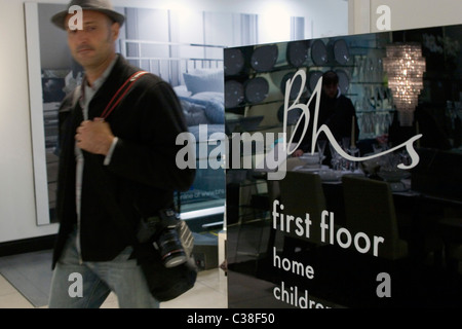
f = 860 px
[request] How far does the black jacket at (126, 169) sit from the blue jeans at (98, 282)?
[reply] Around 0.49 m.
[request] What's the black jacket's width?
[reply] Around 0.45 m.
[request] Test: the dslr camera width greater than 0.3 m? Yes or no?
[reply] No.
